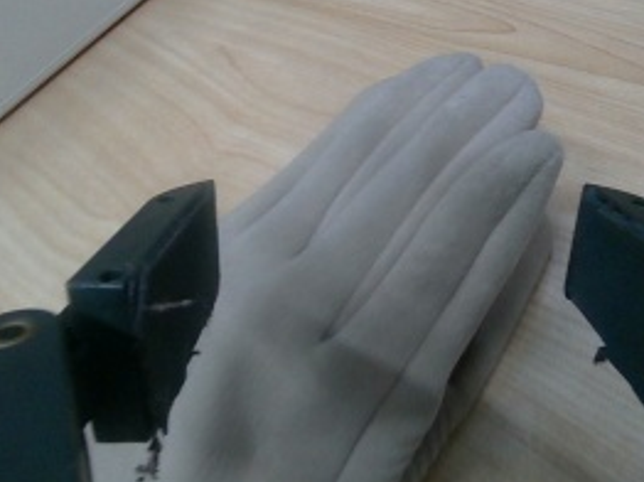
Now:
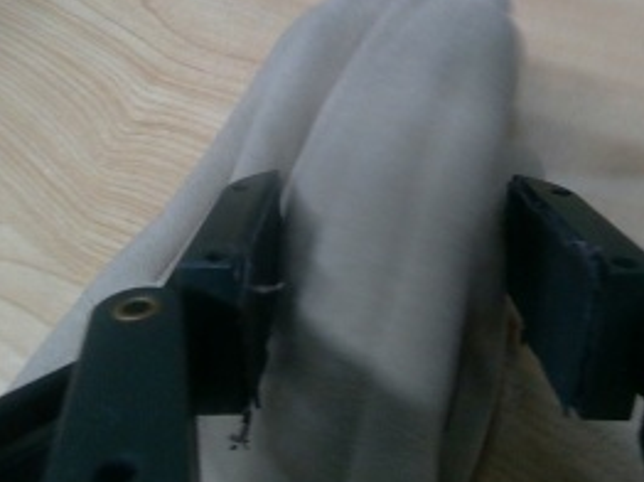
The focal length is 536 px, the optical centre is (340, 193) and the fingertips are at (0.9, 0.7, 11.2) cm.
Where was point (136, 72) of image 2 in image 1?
[222, 114]
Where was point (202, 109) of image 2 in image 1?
[273, 145]
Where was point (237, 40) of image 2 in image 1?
[303, 96]
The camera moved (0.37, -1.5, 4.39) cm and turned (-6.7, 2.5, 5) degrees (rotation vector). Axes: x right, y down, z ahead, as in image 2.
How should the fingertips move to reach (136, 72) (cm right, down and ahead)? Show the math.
In image 1: (222, 114)
Lens distortion: small
With the camera's turn undone = (222, 114) rotated by (6.7, -2.5, -5) degrees = (185, 59)
Shift in x = 185 - 136 = 49 px
Pixels from centre = 185 - 340 = -155 px
Depth = (focal length * move right - pixels from centre * move ahead) / shift = (536 * 0.37 - (-155) * 4.39) / 49 = (198.32 - (-680.45)) / 49 = 878.77 / 49 = 17.9 cm
Right of the camera = (x - centre x) * depth / focal length = (136 - 340) * 17.9 / 536 = -6.8 cm
Down from the camera = (y - centre y) * depth / focal length = (72 - 193) * 17.9 / 536 = -4.0 cm
From the fingertips = (right, down, depth) - fingertips = (-6.8, -4.0, 17.9) - (0.9, 0.7, 11.2) = (-7.7, -4.7, 6.7) cm
Between the fingers? no
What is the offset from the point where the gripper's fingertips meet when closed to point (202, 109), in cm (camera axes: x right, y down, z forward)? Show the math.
In image 1: (273, 145)
Lens distortion: small
With the camera's turn undone = (273, 145) rotated by (6.7, -2.5, -5) degrees = (241, 88)
Shift in x = 241 - 202 = 39 px
Pixels from centre = 241 - 340 = -99 px
Depth = (focal length * move right - pixels from centre * move ahead) / shift = (536 * 0.37 - (-99) * 4.39) / 39 = (198.32 - (-434.61)) / 39 = 632.93 / 39 = 16.2 cm
Right of the camera = (x - centre x) * depth / focal length = (202 - 340) * 16.2 / 536 = -4.2 cm
Down from the camera = (y - centre y) * depth / focal length = (109 - 193) * 16.2 / 536 = -2.5 cm
From the fingertips = (right, down, depth) - fingertips = (-4.2, -2.5, 16.2) - (0.9, 0.7, 11.2) = (-5.1, -3.2, 5.0) cm
Between the fingers? no
